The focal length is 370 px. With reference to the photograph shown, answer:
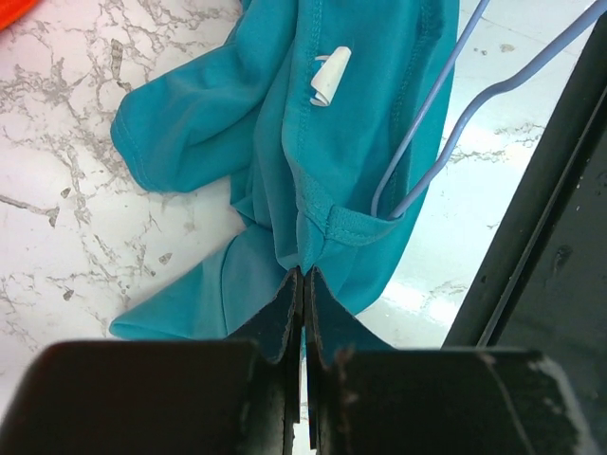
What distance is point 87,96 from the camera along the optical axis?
0.268m

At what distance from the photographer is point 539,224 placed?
265 mm

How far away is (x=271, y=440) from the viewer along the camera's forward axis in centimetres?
5.6

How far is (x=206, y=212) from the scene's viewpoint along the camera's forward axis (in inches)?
10.77

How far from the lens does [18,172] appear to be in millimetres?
279

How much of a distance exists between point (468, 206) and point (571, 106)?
3.82 inches

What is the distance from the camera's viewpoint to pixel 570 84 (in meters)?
0.251

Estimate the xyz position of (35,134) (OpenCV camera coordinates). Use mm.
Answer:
(-204, -71, 274)

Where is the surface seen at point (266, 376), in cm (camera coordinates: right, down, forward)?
(-0.5, 1.7, 4.3)

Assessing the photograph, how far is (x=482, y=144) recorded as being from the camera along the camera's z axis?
0.257m

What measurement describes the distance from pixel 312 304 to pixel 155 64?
0.239 m

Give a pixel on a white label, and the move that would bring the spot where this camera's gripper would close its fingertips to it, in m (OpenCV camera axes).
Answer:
[330,76], offset (0.012, -0.091, 0.026)

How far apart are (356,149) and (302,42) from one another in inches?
2.37

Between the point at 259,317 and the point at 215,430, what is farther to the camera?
the point at 259,317

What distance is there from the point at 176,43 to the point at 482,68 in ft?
0.698

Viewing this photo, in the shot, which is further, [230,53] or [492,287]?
[492,287]

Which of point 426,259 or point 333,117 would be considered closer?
point 333,117

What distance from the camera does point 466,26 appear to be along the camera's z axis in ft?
0.806

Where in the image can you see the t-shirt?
[285, 142]
